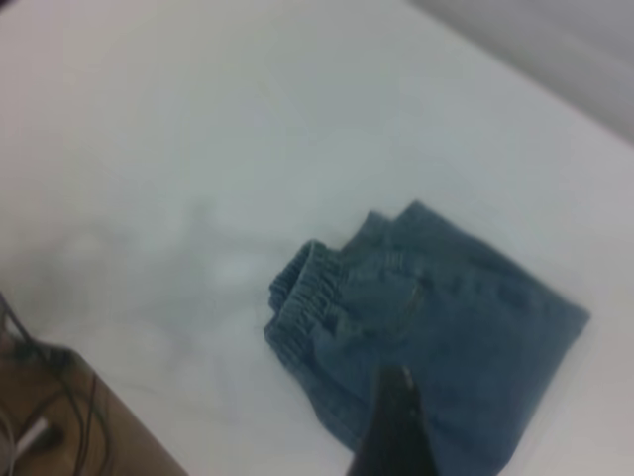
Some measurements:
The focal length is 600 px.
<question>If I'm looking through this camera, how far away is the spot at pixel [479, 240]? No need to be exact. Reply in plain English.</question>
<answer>The estimated depth of the spot at pixel [479, 240] from the camera is 63 cm.</answer>
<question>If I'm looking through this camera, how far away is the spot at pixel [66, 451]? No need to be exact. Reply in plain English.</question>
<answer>The estimated depth of the spot at pixel [66, 451] from the camera is 58 cm.</answer>
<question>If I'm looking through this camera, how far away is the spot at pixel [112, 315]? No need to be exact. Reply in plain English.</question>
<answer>The estimated depth of the spot at pixel [112, 315] from the camera is 64 cm.</answer>
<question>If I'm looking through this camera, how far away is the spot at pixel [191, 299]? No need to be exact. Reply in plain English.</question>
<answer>The estimated depth of the spot at pixel [191, 299] from the camera is 64 cm.</answer>
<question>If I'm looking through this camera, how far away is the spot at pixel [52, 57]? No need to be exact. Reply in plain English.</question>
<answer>The estimated depth of the spot at pixel [52, 57] from the camera is 77 cm.</answer>
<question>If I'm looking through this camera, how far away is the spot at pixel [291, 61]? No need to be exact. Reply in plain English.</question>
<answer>The estimated depth of the spot at pixel [291, 61] from the camera is 74 cm.</answer>
